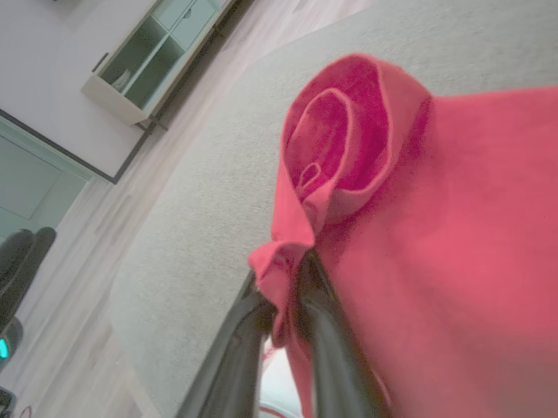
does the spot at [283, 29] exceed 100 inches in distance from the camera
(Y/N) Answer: N
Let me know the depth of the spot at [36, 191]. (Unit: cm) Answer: 206.1 centimeters
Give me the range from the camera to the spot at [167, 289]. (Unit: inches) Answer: 11.3 inches
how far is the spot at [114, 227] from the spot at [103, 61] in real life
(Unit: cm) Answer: 106.9 centimeters
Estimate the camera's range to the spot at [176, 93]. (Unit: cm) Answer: 238.7 centimeters
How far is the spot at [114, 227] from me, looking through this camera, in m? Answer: 1.724 meters
